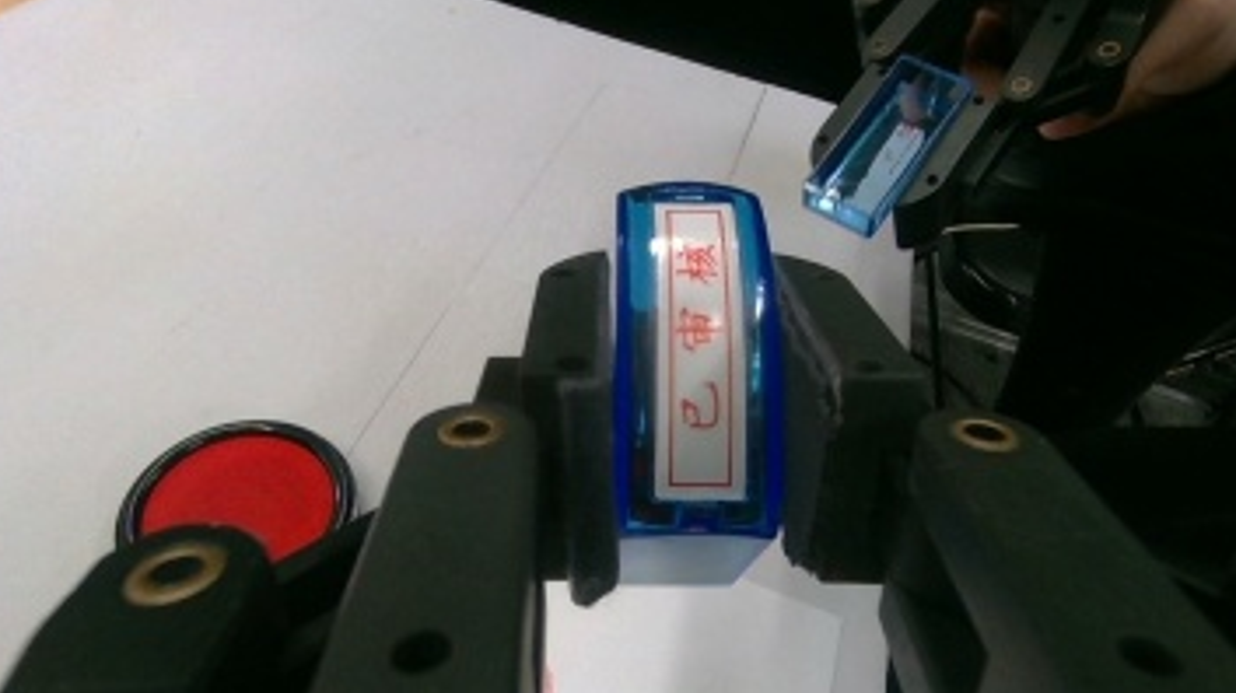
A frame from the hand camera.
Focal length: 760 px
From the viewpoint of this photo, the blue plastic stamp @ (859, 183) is 20.5 cm away.
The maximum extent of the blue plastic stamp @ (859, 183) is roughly 5.2 cm.
